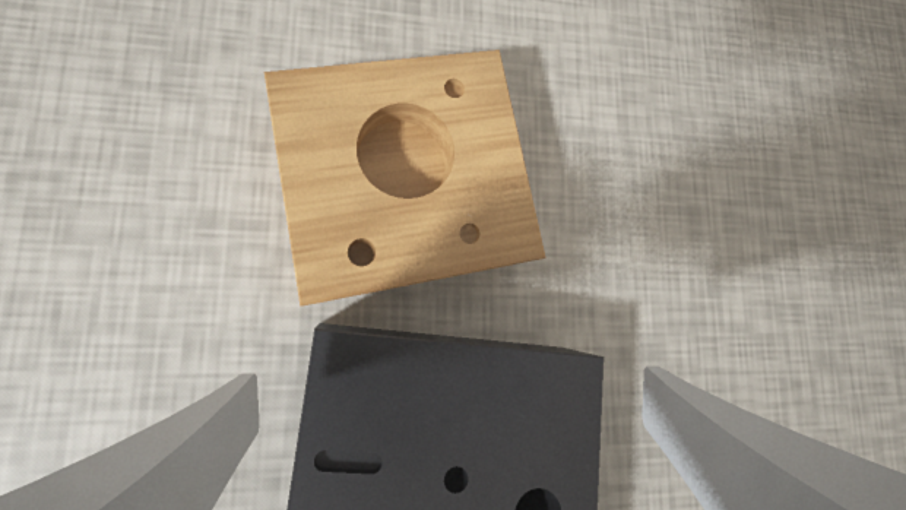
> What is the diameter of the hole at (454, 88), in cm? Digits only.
0.7
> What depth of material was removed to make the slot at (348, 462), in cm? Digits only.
0.3
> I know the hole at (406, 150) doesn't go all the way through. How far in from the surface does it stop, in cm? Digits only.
1.7
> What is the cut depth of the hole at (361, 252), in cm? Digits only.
1.2
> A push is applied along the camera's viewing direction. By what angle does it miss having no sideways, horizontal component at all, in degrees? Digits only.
13
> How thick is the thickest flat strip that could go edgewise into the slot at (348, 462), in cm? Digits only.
0.5
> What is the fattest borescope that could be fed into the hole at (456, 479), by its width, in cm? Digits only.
0.7
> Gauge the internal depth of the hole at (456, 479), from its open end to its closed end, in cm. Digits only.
1.0
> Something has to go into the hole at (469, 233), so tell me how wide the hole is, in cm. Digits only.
0.7
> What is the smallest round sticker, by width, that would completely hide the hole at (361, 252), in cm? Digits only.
0.9
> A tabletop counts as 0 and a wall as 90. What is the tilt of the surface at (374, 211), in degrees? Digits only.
0
